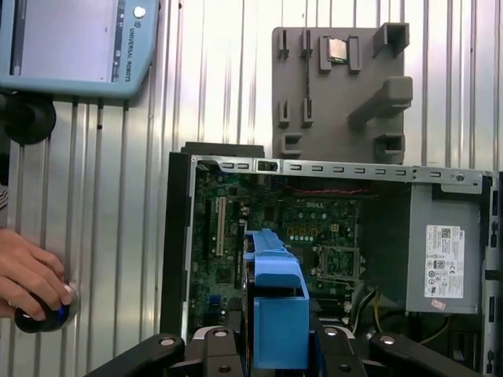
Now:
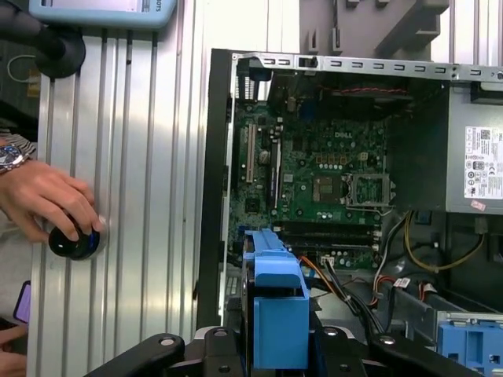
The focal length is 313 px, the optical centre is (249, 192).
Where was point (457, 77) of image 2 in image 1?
[417, 179]
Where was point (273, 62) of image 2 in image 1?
[231, 166]
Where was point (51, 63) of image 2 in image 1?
[20, 130]
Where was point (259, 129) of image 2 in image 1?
[230, 201]
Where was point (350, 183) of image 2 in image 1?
[321, 254]
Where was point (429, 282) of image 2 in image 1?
hidden
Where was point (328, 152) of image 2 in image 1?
[300, 223]
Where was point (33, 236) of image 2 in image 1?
[1, 311]
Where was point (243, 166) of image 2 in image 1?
[213, 238]
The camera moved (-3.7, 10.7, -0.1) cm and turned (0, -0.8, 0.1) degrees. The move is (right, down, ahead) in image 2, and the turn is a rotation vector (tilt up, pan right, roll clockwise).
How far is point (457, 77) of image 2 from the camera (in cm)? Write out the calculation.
In image 1: (417, 179)
Lens distortion: small
Corrected for the turn = (417, 179) rotated by (0, 0.8, -0.1) degrees = (423, 179)
Disparity in y = 179 − 77 = 102 px
Pixels from centre = 179 − 192 = -13 px
Depth = (focal length × move down − pixels from centre × move ahead) / disparity = (313 × 10.7 − (-13) × (-0.1)) / 102 = (3349.1 − 1.3) / 102 = 3347.8 / 102 = 32.8 cm
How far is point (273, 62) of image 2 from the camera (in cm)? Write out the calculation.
In image 1: (231, 166)
Lens distortion: small
Corrected for the turn = (231, 166) rotated by (0, 0.8, -0.1) degrees = (235, 166)
Disparity in y = 166 − 62 = 104 px
Pixels from centre = 166 − 192 = -26 px
Depth = (focal length × move down − pixels from centre × move ahead) / disparity = (313 × 10.7 − (-26) × (-0.1)) / 104 = (3349.1 − 2.6) / 104 = 3346.5 / 104 = 32.2 cm
